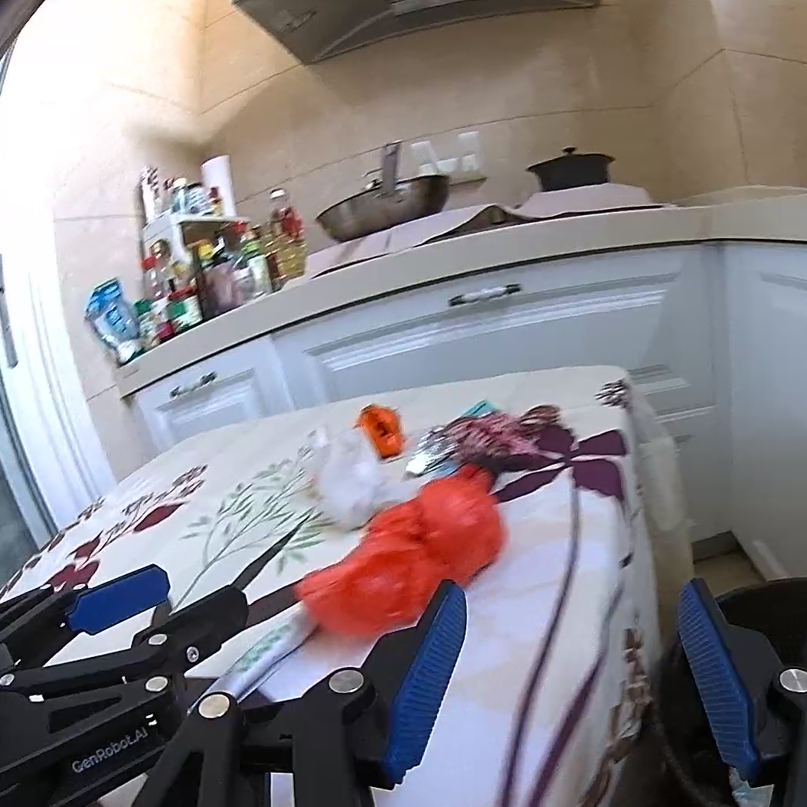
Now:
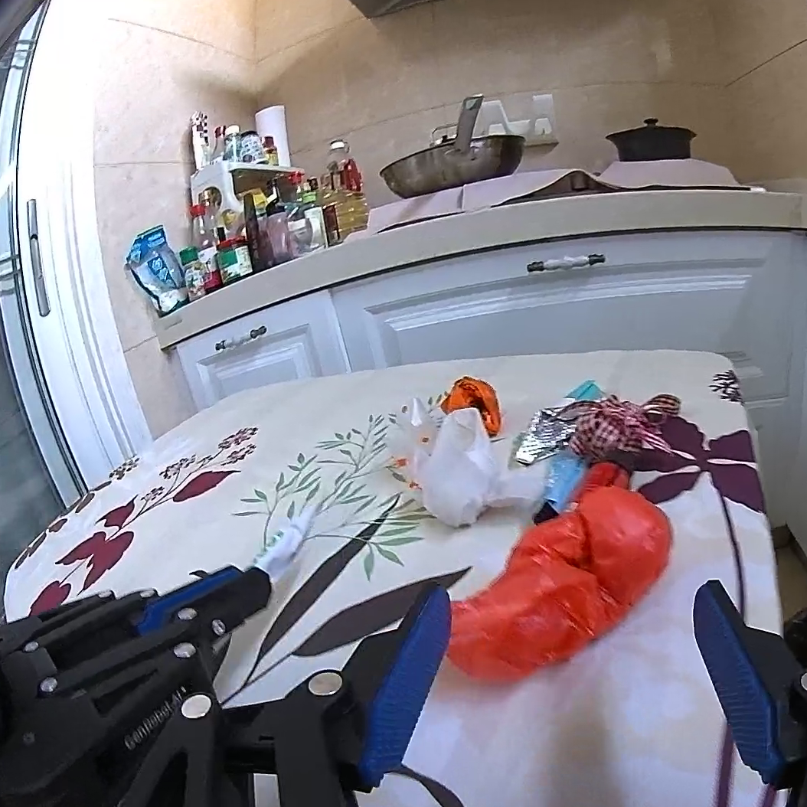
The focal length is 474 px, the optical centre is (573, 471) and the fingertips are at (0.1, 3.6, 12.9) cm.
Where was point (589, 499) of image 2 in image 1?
[428, 490]
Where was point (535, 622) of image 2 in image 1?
[370, 585]
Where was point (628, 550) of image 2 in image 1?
[450, 526]
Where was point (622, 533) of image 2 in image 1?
[448, 513]
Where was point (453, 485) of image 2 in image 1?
[342, 493]
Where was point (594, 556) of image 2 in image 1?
[424, 533]
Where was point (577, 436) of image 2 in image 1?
[459, 447]
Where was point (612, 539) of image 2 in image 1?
[439, 518]
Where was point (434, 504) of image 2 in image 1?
[330, 510]
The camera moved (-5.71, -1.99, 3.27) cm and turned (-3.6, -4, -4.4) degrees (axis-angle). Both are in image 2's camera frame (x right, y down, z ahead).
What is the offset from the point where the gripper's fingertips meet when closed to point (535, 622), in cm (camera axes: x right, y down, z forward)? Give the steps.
Match in image 1: (370, 585)
Lens distortion: too large to triangulate
Depth by eye ≈ 14.2 cm
Right of the camera ≈ -1.2 cm
Down from the camera ≈ 4.7 cm
Offset = (right, down, depth) − fingertips = (-1.2, 4.7, 14.2) − (0.1, 3.6, 12.9) = (-1.3, 1.1, 1.3) cm
Between the fingers? maybe
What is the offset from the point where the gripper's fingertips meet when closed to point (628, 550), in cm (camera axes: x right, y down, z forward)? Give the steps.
Match in image 1: (450, 526)
Lens distortion: small
With the camera's turn undone = (450, 526) rotated by (3.6, 4, 4.4) degrees = (483, 487)
Shift in x = 483 − 628 = -145 px
Pixels from centre = 483 − 573 = -90 px
Depth = (focal length × move right − pixels from centre × move ahead) ÷ shift = (474 × (-5.71) − (-90) × 3.27) ÷ (-145) = (-2706.54 − (-294.3)) ÷ (-145) = -2412.24 ÷ (-145) = 16.6 cm
Right of the camera = (x − centre x) × depth ÷ focal length = (628 − 573) × 16.6 ÷ 474 = 1.9 cm
Down from the camera = (y − centre y) × depth ÷ focal length = (550 − 471) × 16.6 ÷ 474 = 2.8 cm
Offset = (right, down, depth) − fingertips = (1.9, 2.8, 16.6) − (0.1, 3.6, 12.9) = (1.8, -0.8, 3.7) cm
Between the fingers? no
